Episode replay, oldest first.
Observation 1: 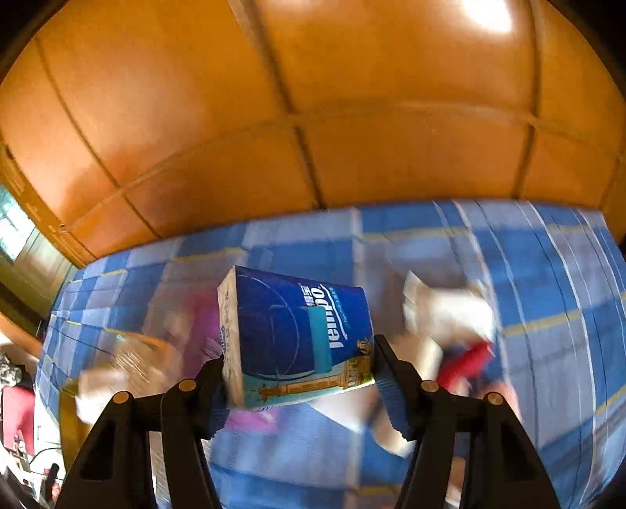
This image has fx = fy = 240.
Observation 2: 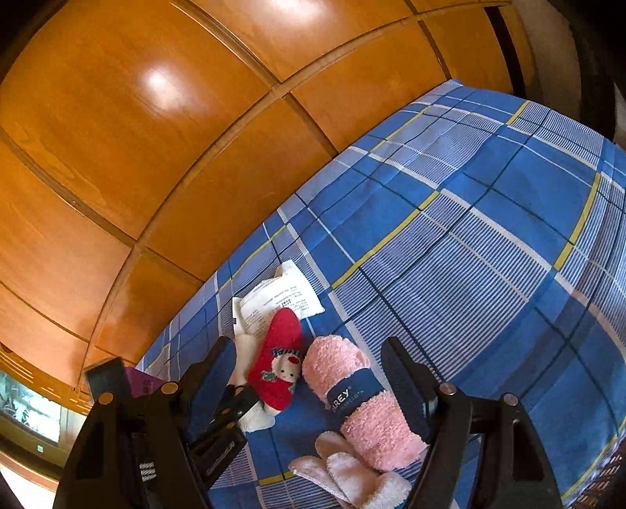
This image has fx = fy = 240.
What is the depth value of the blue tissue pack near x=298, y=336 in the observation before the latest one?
9.0 centimeters
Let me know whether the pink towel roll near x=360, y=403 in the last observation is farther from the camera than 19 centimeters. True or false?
false
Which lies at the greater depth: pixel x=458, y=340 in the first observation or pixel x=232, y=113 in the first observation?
pixel x=232, y=113 in the first observation
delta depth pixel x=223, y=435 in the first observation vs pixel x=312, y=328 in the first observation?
12.5 centimeters
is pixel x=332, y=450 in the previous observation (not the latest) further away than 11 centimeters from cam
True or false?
true
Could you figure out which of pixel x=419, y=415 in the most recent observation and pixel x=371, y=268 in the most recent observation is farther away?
pixel x=371, y=268 in the most recent observation
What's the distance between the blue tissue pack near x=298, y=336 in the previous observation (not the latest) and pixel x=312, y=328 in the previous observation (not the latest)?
0.8 centimeters
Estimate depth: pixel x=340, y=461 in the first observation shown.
18.7 centimeters
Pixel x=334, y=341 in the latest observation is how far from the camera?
19.4 centimeters
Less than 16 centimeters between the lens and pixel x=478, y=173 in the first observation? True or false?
false
